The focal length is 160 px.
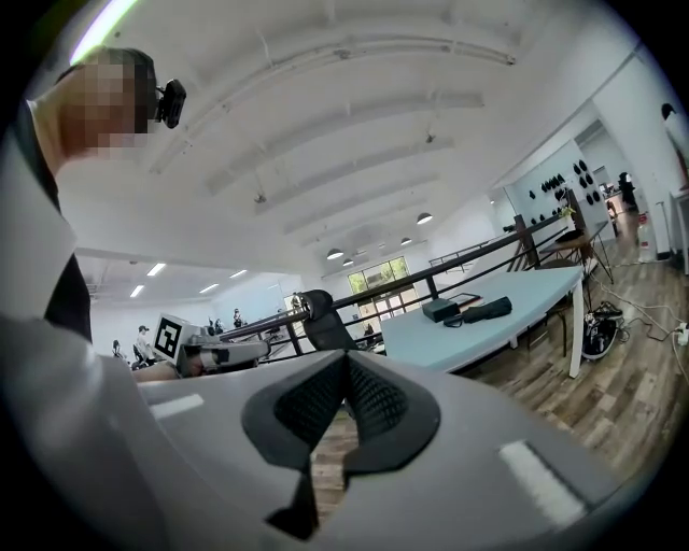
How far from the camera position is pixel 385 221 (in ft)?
21.221

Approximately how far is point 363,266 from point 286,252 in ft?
12.481

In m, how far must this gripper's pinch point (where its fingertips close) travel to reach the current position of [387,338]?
0.883

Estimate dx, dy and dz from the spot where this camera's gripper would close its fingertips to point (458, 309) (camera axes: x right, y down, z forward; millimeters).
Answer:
(627, 162, 689)

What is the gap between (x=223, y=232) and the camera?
343.7 cm

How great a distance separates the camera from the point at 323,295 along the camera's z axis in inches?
42.05

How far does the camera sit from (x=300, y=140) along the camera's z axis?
228.6cm

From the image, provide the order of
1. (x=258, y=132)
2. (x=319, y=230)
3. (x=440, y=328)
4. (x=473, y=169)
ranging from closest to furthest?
1. (x=440, y=328)
2. (x=258, y=132)
3. (x=473, y=169)
4. (x=319, y=230)

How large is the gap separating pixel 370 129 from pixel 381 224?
4206 mm

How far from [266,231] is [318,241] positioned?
2080 mm

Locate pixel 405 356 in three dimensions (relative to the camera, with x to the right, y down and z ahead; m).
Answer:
(0.244, 0.360, 0.615)

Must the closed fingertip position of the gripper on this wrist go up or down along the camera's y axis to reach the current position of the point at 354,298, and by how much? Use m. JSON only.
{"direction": "down", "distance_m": 0.193}

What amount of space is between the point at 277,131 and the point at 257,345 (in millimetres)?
3127

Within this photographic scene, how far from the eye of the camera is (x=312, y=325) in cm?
82.1

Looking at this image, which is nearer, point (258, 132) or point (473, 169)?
point (258, 132)

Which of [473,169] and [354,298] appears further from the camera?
[473,169]

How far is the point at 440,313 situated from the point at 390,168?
4.308 meters

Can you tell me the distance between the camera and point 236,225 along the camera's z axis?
372.0 cm

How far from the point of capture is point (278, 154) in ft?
7.826

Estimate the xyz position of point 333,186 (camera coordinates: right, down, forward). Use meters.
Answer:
(-0.368, -2.207, 3.956)

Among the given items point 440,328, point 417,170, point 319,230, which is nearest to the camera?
point 440,328

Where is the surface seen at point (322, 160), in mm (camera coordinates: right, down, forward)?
(-535, -2374, 3085)

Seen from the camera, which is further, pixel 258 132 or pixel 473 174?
pixel 473 174

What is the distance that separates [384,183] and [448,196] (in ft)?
8.398

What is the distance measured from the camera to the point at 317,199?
4255mm

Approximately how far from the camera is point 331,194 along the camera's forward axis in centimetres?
422.7

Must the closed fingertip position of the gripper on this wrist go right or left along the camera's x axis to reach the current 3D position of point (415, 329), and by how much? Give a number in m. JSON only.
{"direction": "right", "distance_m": 0.395}
